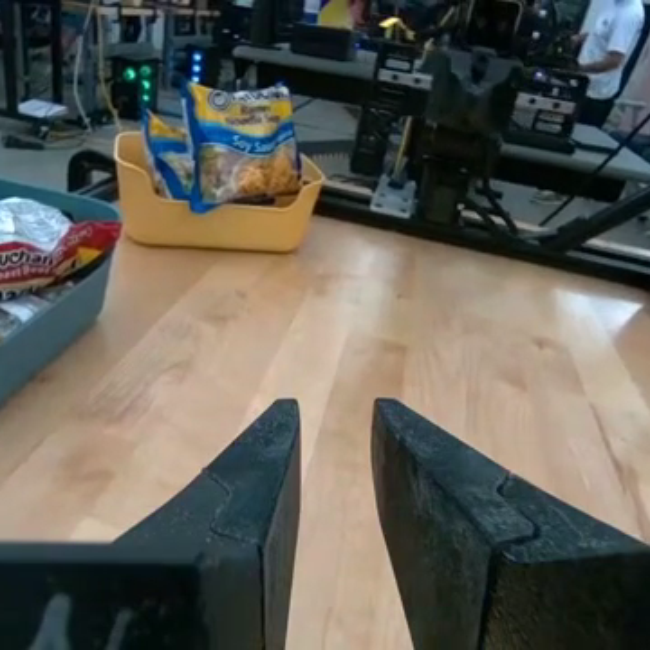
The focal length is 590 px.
> I'm curious how wide the yellow-and-blue noodle packet seen at [239, 123] is. In inches, please.
3.9 inches.
> Where along the depth axis is the yellow-and-blue noodle packet seen at [239, 123], counting from the camera? In inches, please.
20.8 inches.
